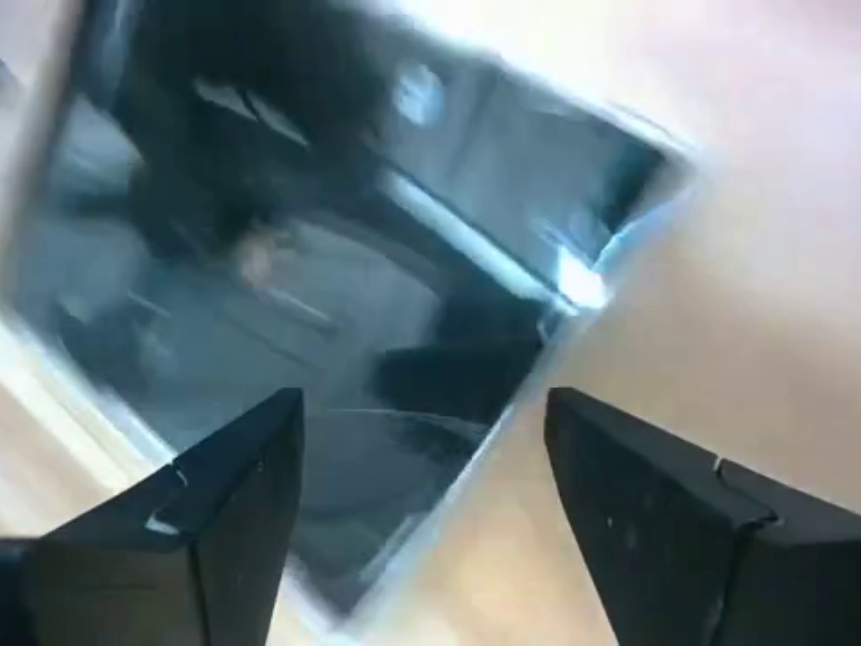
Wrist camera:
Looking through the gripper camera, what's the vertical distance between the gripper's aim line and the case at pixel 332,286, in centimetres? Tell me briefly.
About 1.6 centimeters up.
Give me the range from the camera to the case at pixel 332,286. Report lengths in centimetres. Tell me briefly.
13.5 centimeters.
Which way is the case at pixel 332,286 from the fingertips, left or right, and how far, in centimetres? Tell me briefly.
It comes to 2.2 centimeters left.
